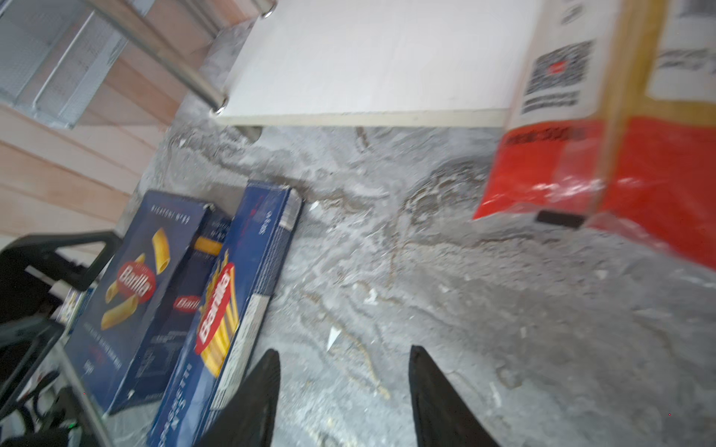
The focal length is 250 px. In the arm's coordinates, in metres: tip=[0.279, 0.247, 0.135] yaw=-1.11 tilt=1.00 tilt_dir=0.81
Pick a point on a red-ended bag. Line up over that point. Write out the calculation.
Red-ended bag: pixel (600, 135)
Spot straight below the gripper: (412, 352)
Error right in the image ≈ 0.108 m
Error up in the image ≈ 0.077 m
Image right, in the arm's axes = (cos(yaw), sin(yaw)) = (cos(-1.11), sin(-1.11)) = (0.445, -0.896)
Image up, in the arm's axes = (-sin(yaw), cos(yaw)) = (0.896, 0.445)
Move = error right · image right + error up · image up = 0.108 · (0.445, -0.896) + 0.077 · (0.896, 0.445) = (0.117, -0.063) m
New position = tip + move = (0.279, 0.247) + (0.117, -0.063) = (0.396, 0.184) m
Distance to move = √(0.117² + (-0.063)²) = 0.133 m
Lined up before the move (within 0.02 m)? 0.133 ≥ 0.02, so no
